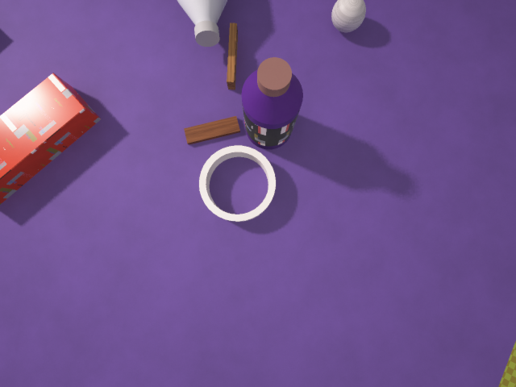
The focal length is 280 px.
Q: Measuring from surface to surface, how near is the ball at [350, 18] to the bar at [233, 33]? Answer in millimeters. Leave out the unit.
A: 125
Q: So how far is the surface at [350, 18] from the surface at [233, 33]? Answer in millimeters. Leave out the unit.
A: 149
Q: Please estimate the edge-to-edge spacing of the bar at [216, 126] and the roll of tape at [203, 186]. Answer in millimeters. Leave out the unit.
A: 22
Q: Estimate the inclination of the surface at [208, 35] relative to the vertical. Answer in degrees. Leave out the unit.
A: 0
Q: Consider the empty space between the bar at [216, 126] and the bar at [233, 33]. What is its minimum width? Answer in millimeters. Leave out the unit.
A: 39
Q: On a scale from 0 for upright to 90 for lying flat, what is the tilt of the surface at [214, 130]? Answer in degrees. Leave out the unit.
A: 90
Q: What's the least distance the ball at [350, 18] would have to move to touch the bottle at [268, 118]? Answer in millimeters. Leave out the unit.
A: 126
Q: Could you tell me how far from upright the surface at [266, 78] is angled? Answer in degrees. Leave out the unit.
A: 90
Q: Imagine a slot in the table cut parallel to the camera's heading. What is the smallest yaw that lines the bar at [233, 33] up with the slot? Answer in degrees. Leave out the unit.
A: 3
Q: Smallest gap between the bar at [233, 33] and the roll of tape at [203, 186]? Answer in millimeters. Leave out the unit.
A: 84
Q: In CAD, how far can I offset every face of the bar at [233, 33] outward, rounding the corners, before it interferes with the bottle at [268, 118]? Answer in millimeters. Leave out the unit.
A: 37
